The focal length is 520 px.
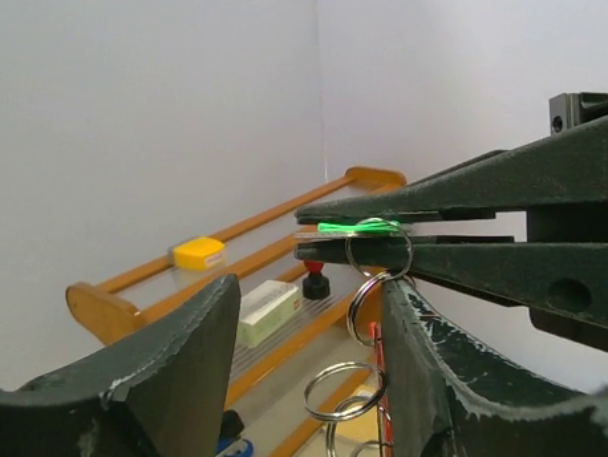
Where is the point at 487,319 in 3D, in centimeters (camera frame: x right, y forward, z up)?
(30.3, 84.1, -14.9)

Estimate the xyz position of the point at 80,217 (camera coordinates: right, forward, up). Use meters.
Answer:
(-0.255, 0.606, 0.014)

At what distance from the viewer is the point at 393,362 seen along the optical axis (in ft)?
0.35

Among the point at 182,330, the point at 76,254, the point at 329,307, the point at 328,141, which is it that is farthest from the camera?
the point at 328,141

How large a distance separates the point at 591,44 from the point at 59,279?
711 mm

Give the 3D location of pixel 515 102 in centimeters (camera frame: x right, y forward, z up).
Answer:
(30.3, 71.0, 17.9)

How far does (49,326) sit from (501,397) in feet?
2.05

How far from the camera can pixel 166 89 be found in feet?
2.18

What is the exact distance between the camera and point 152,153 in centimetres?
66.4

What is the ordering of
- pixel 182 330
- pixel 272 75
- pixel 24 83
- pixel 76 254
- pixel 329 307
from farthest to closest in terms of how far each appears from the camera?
1. pixel 272 75
2. pixel 329 307
3. pixel 76 254
4. pixel 24 83
5. pixel 182 330

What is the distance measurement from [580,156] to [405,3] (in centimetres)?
74.6

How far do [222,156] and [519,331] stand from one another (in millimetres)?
537

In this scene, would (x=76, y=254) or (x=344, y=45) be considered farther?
(x=344, y=45)

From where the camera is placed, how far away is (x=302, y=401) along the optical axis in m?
0.78

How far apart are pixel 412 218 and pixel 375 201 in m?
0.01

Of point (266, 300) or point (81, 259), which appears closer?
point (81, 259)

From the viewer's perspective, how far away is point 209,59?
707 millimetres

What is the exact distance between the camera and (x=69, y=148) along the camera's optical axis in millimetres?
581

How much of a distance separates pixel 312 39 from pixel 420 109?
0.750 feet

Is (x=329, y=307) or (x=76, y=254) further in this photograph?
(x=329, y=307)

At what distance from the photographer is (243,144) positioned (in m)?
0.79

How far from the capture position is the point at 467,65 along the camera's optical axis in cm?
73.6

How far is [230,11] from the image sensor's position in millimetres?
722
